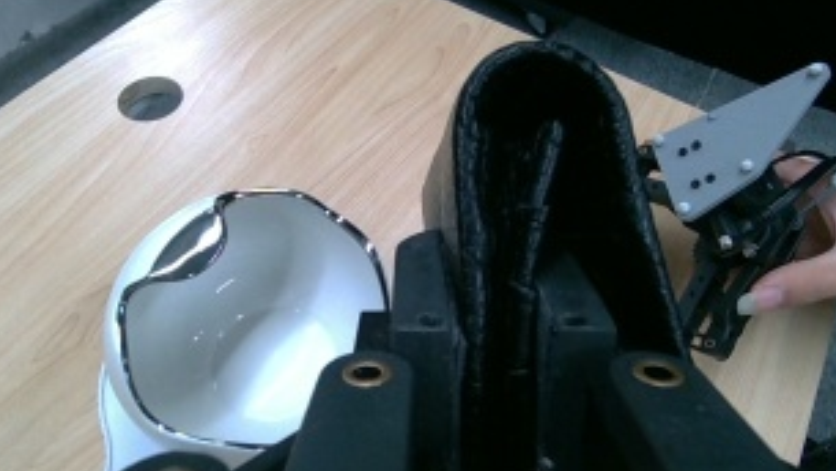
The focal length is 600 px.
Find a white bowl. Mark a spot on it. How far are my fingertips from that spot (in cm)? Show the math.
Where the fingertips would meet: pixel (467, 286), depth ≈ 11.4 cm
White bowl: pixel (228, 327), depth ≈ 34.1 cm
Forward = object depth - fingertip depth = 34.1 - 11.4 = 22.7 cm
Right of the fingertips ≈ -11.8 cm
Down from the fingertips ≈ 3.9 cm
Distance = sqrt(forward^2 + right^2 + down^2) = sqrt(22.7^2 + (-11.8)^2 + 3.9^2) = 25.9 cm
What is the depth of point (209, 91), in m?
0.472
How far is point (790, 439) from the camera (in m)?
0.347
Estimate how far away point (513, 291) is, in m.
0.089
